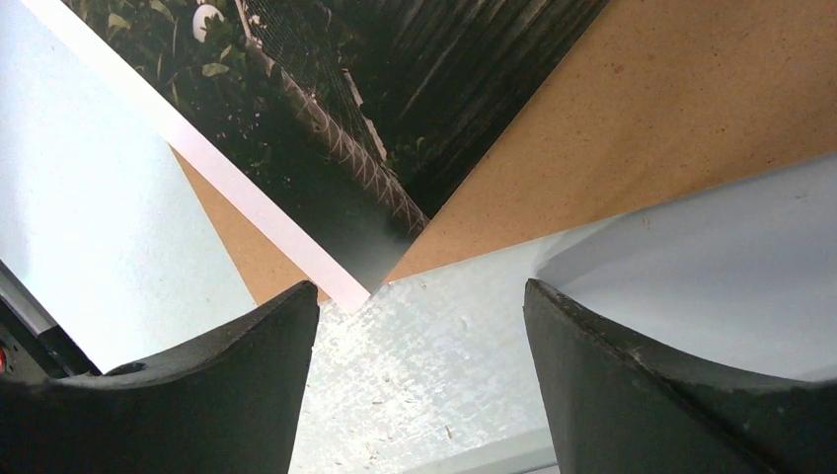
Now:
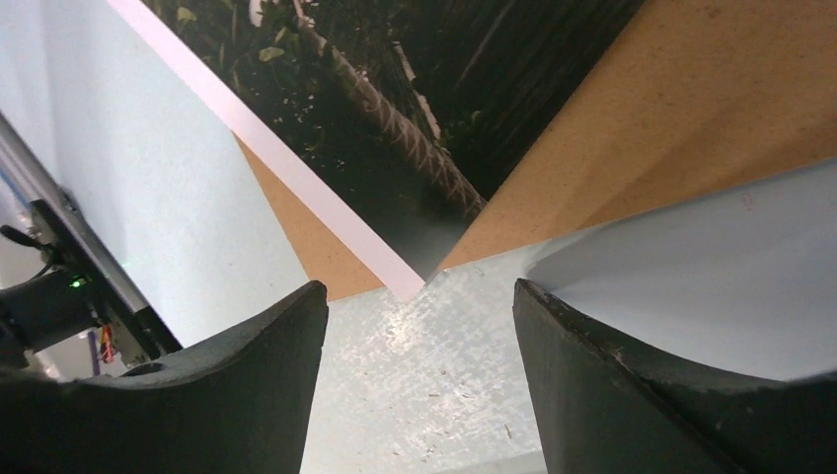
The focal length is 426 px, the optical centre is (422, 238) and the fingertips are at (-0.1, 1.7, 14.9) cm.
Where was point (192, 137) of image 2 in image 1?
[121, 147]
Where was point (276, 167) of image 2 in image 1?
[218, 181]
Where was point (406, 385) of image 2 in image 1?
[349, 394]
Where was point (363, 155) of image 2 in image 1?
[310, 173]
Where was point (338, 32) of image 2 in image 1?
[287, 54]
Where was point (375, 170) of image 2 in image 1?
[322, 188]
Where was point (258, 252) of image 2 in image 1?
[193, 267]
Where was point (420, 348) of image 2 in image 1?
[364, 357]
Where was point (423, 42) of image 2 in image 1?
[372, 72]
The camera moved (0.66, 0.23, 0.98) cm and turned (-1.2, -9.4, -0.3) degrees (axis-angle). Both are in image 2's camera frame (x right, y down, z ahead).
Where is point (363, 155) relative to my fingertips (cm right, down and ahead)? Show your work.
Match in image 1: (310, 173)
Lens distortion: small
With the camera's turn undone = (310, 173) rotated by (1.2, 9.4, 0.3) degrees = (382, 165)
Shift in x = 382 - 363 = 19 px
Pixels from centre = 382 - 422 = -40 px
Depth = (focal length · move right - pixels from centre · move ahead) / shift = (426 · 0.66 - (-40) · 0.98) / 19 = (281.16 - (-39.2)) / 19 = 320.36 / 19 = 16.9 cm
Right of the camera = (x - centre x) · depth / focal length = (363 - 422) · 16.9 / 426 = -2.3 cm
Down from the camera = (y - centre y) · depth / focal length = (155 - 238) · 16.9 / 426 = -3.3 cm
From the fingertips = (right, down, depth) - fingertips = (-2.3, -3.3, 16.9) - (-0.1, 1.7, 14.9) = (-2.2, -5.0, 2.0) cm
Between the fingers? no
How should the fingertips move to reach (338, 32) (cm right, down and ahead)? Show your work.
Match in image 1: (287, 54)
Lens distortion: small
With the camera's turn undone = (287, 54) rotated by (1.2, 9.4, 0.3) degrees = (361, 50)
Shift in x = 361 - 338 = 23 px
Pixels from centre = 361 - 422 = -61 px
Depth = (focal length · move right - pixels from centre · move ahead) / shift = (426 · 0.66 - (-61) · 0.98) / 23 = (281.16 - (-59.78)) / 23 = 340.94 / 23 = 14.8 cm
Right of the camera = (x - centre x) · depth / focal length = (338 - 422) · 14.8 / 426 = -2.9 cm
Down from the camera = (y - centre y) · depth / focal length = (32 - 238) · 14.8 / 426 = -7.2 cm
From the fingertips = (right, down, depth) - fingertips = (-2.9, -7.2, 14.8) - (-0.1, 1.7, 14.9) = (-2.8, -8.9, -0.1) cm
Between the fingers? no
